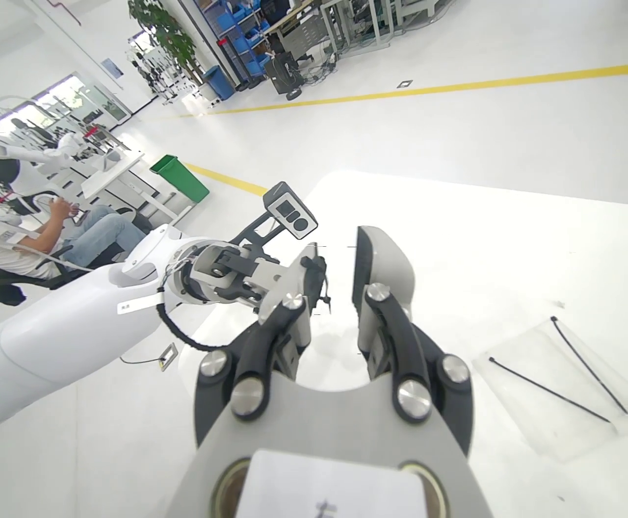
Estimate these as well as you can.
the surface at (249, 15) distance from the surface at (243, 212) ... 156.0 in
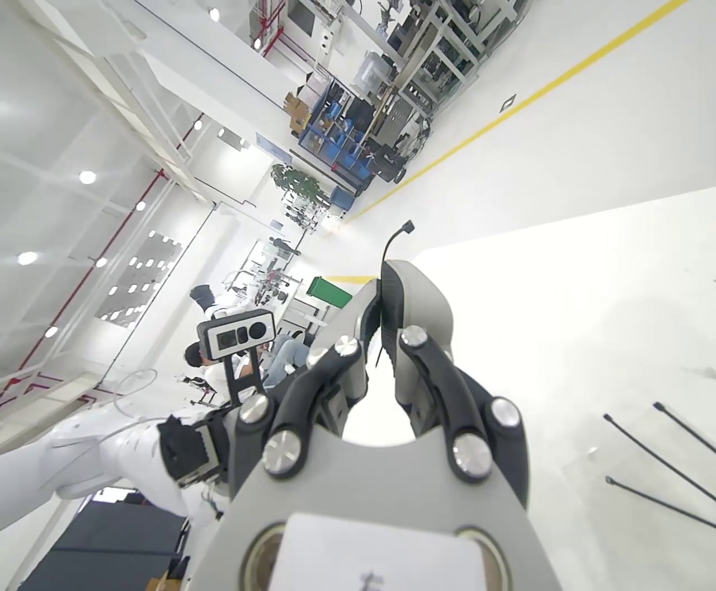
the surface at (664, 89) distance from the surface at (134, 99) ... 247.6 in
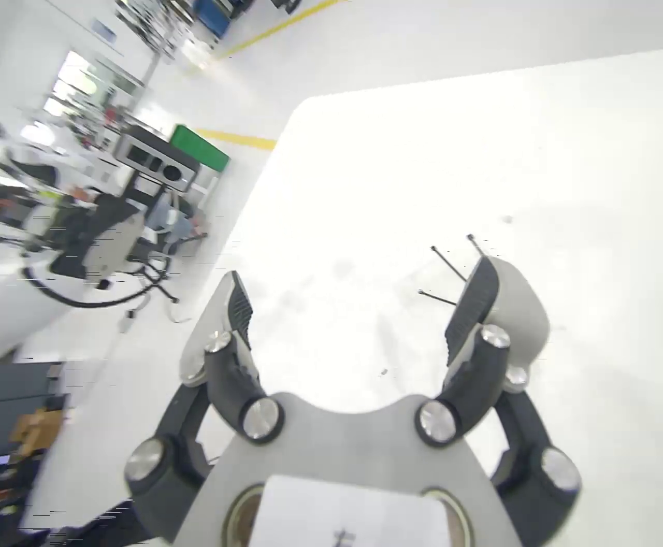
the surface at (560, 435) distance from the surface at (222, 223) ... 96.4 in
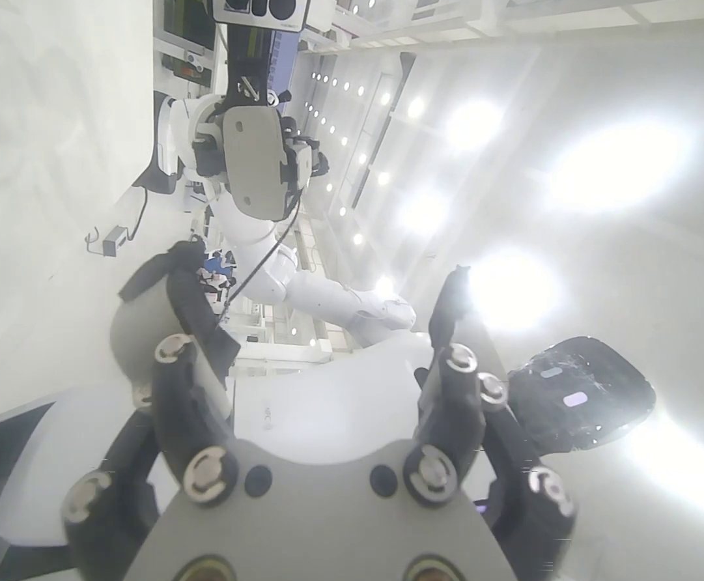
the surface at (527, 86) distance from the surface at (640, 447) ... 191.3 in
